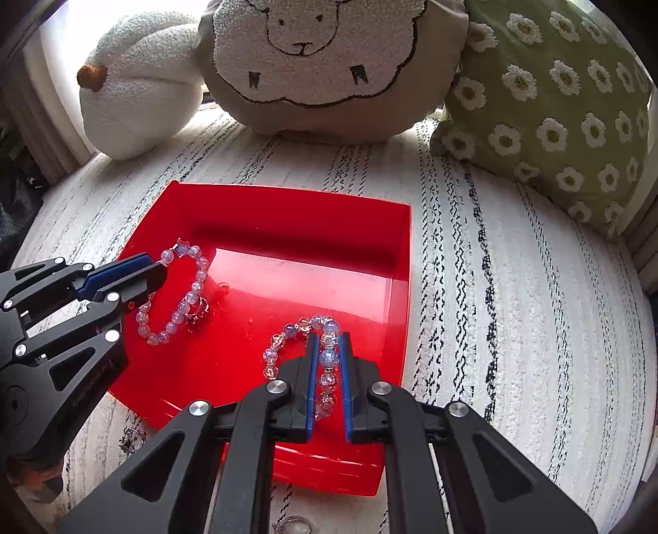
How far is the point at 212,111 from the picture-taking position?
1.313 feet

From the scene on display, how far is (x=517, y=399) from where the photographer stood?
0.140 meters

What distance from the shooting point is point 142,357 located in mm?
163

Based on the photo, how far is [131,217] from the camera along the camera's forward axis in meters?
0.253

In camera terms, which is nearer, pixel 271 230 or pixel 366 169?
pixel 271 230

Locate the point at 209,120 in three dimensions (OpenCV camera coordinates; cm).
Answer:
(-22.5, -29.2, 38.0)

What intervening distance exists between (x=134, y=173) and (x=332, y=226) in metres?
0.375

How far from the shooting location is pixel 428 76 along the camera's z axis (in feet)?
0.665

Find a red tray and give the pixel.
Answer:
(395, 255)

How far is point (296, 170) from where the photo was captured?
273 millimetres

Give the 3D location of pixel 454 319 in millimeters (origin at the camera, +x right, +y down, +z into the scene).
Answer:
(100, 36, 179)

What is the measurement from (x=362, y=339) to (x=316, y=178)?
0.180 meters

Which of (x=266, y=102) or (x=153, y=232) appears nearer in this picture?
(x=153, y=232)

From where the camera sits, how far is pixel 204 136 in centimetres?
34.2

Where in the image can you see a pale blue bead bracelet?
(181, 306)

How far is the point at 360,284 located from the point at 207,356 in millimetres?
130

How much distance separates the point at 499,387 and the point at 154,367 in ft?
0.902

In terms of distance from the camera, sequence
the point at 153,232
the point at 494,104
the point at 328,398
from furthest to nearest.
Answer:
1. the point at 494,104
2. the point at 153,232
3. the point at 328,398

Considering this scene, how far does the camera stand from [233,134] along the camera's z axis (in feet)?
1.095
